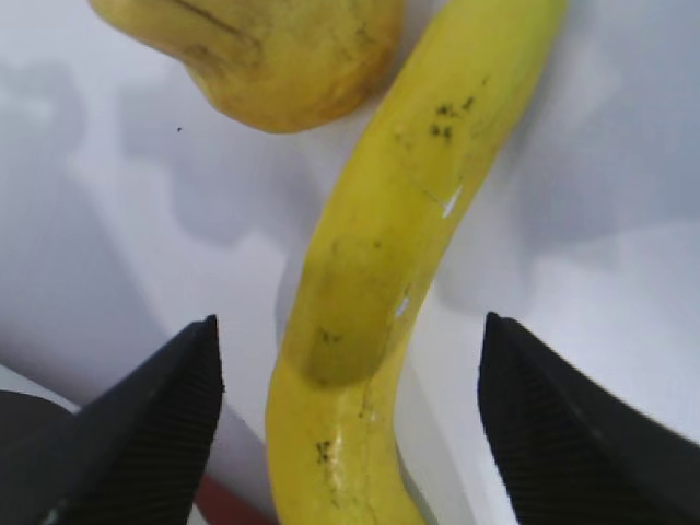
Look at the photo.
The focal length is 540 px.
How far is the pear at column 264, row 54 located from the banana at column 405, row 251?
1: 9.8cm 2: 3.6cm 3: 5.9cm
3
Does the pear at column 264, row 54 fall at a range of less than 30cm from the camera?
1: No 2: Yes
2
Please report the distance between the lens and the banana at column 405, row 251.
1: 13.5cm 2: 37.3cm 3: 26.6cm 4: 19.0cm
1
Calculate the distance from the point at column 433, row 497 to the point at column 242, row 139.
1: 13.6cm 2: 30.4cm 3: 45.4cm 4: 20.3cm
1
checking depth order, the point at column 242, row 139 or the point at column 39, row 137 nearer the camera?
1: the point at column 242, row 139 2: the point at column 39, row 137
1
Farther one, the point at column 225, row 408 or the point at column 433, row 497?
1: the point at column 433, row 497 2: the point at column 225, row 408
2
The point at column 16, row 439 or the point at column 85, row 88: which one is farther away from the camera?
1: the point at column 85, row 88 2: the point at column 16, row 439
1
